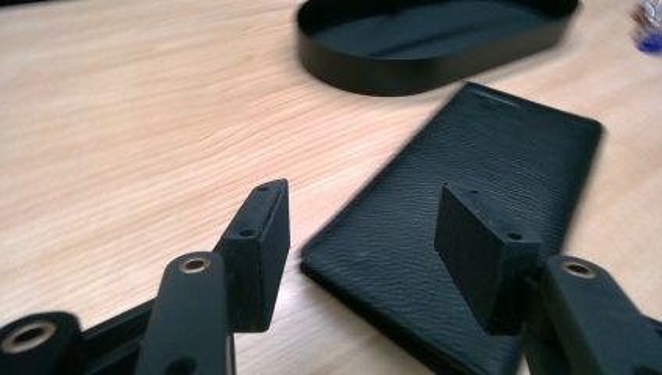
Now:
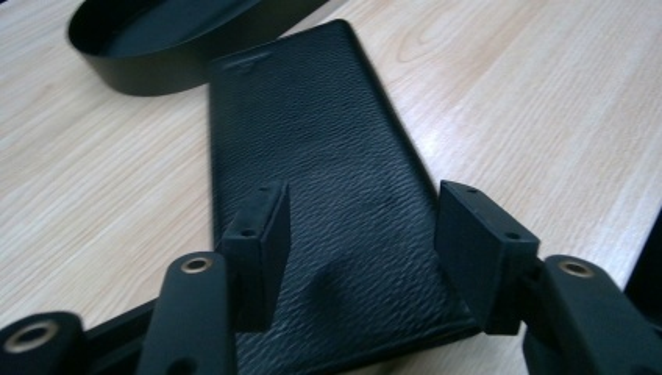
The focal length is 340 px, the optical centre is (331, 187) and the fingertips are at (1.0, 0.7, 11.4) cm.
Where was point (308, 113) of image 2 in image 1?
[503, 162]
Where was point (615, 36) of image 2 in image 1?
out of view
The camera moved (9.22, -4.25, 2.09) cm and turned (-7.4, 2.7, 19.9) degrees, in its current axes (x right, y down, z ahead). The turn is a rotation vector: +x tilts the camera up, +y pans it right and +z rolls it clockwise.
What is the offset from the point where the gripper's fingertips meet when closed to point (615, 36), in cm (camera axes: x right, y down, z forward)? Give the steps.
Match in image 1: out of view, so can't triangulate
Estimated depth ≈ 18.5 cm
Right of the camera ≈ 15.6 cm
Down from the camera ≈ -8.3 cm
Offset = (right, down, depth) - fingertips = (15.6, -8.3, 18.5) - (1.0, 0.7, 11.4) = (14.6, -9.0, 7.1) cm
Is that point where the fingertips would close? no
